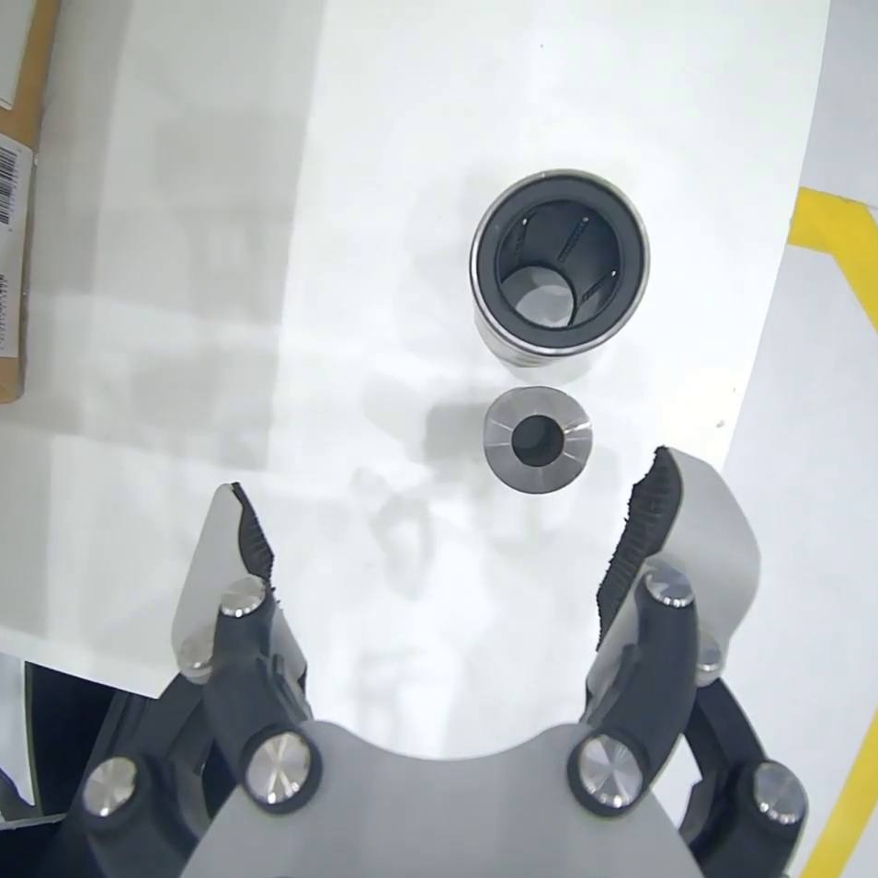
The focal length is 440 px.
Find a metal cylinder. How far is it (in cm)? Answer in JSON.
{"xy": [558, 251], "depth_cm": 16.2}
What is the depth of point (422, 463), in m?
0.206
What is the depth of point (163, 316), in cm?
20.4
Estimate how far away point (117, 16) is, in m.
0.180
